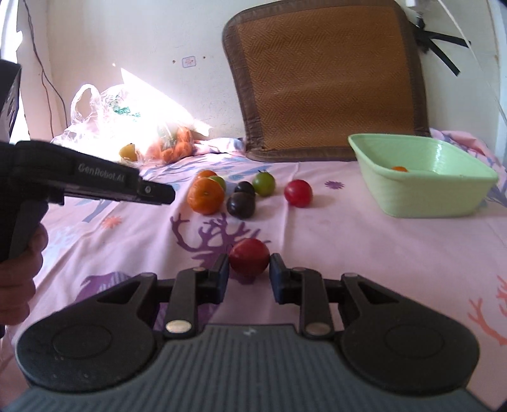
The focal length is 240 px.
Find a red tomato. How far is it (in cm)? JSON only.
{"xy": [298, 192], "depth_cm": 24.3}
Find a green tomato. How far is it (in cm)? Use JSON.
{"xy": [265, 183], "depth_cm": 27.4}
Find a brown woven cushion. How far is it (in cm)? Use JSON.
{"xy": [321, 72], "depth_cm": 38.6}
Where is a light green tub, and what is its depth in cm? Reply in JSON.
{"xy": [446, 182], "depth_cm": 15.9}
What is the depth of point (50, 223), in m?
0.291
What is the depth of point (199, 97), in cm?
49.1
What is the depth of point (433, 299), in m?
0.117
